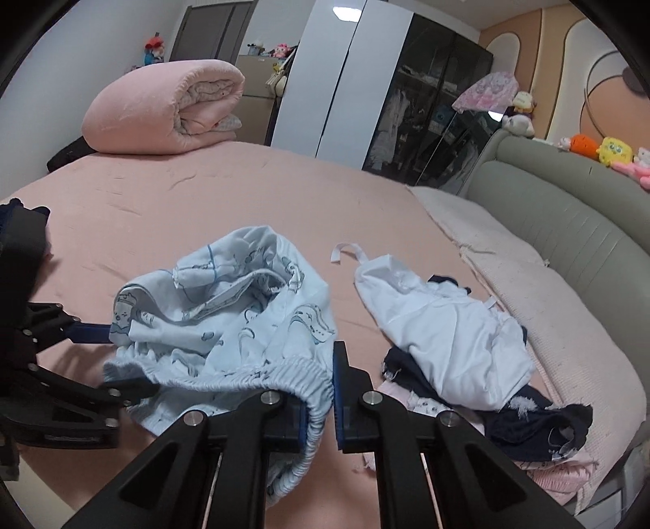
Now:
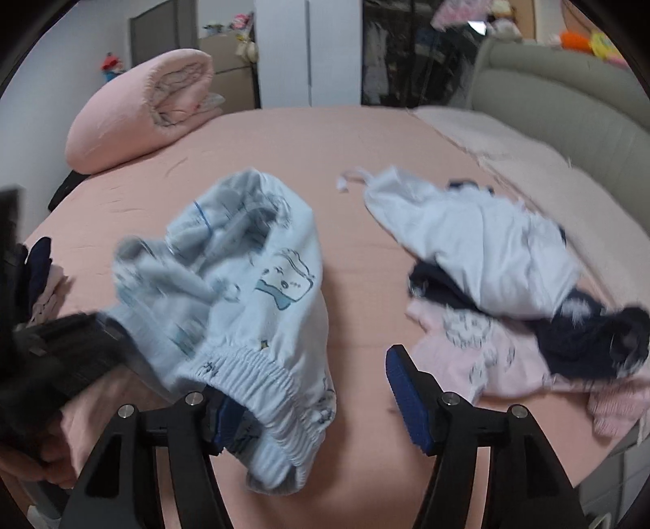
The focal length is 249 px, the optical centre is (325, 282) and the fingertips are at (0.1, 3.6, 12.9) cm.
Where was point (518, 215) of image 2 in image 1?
[488, 317]
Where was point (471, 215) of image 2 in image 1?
[447, 313]
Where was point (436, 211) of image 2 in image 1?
[416, 304]
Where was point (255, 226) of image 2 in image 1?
[257, 284]
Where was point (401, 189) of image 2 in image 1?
[390, 276]
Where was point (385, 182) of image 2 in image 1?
[377, 267]
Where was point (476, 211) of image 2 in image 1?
[452, 310]
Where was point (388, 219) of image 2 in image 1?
[373, 302]
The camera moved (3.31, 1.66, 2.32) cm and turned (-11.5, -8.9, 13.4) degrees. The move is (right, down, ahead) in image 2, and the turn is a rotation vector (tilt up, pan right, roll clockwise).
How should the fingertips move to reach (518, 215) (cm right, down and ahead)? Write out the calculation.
In image 1: (488, 317)
Lens distortion: too large to triangulate
Estimated depth ~ 19.6 cm
Right of the camera ~ 20.3 cm
Down from the camera ~ -7.0 cm
Offset = (right, down, depth) - fingertips = (20.3, -7.0, 19.6) - (0.1, 3.6, 12.9) = (20.2, -10.6, 6.7) cm
Would closing now pinch that exact spot? no
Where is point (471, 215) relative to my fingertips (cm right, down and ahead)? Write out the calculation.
In image 1: (447, 313)
Lens distortion: too large to triangulate
Estimated depth ~ 21.1 cm
Right of the camera ~ 14.6 cm
Down from the camera ~ -6.6 cm
Offset = (right, down, depth) - fingertips = (14.6, -6.6, 21.1) - (0.1, 3.6, 12.9) = (14.5, -10.2, 8.2) cm
Would closing now pinch that exact spot? no
